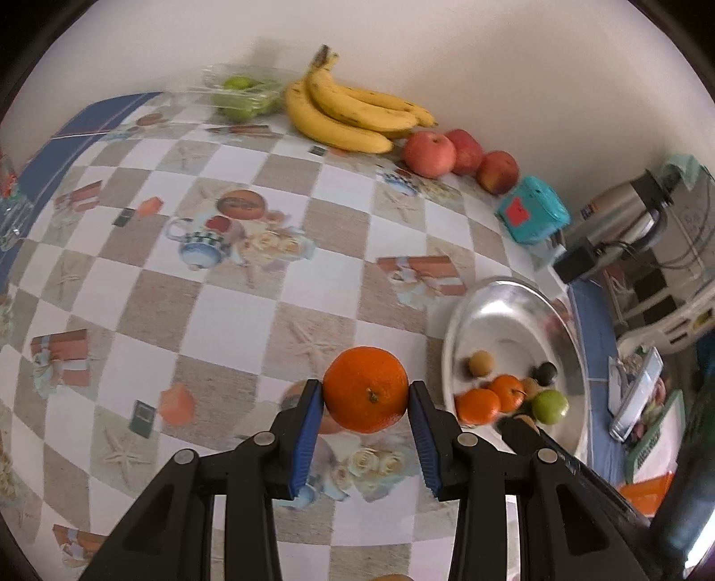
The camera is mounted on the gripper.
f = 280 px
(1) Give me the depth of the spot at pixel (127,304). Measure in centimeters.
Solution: 16.8 cm
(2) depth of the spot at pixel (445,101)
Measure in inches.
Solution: 13.5 in
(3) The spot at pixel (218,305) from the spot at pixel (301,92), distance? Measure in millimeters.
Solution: 306 mm
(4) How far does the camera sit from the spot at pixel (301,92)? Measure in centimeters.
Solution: 27.5 cm
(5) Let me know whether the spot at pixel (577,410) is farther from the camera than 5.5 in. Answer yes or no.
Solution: yes
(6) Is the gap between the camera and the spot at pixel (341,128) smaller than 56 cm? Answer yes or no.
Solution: yes
